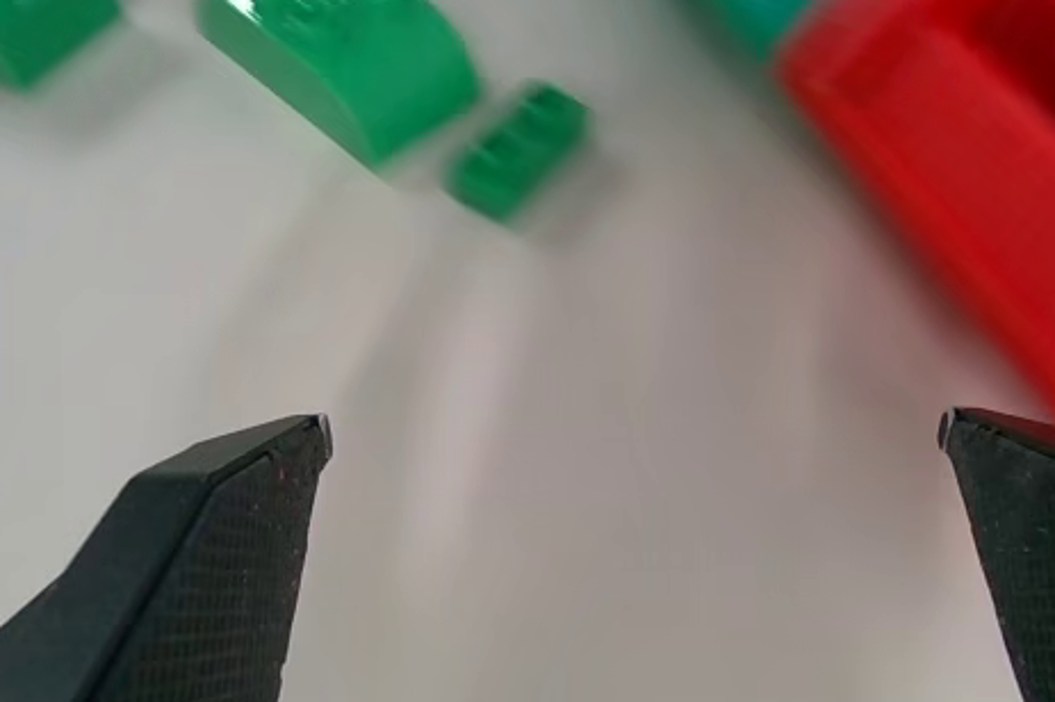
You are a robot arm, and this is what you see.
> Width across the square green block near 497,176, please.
1.7 cm
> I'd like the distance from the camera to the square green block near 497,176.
19.0 cm
